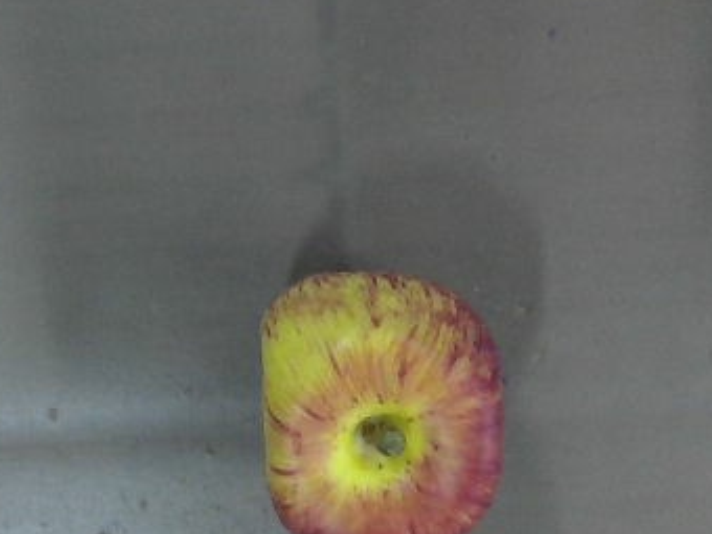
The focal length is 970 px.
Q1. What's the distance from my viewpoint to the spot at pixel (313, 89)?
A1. Around 279mm

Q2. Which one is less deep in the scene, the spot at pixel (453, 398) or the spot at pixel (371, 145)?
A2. The spot at pixel (453, 398)

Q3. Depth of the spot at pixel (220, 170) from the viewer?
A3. Around 279mm

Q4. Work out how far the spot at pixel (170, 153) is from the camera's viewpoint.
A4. Around 278mm

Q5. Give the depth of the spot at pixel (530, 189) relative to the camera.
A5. Around 285mm

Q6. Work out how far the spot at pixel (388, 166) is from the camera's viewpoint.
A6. Around 282mm

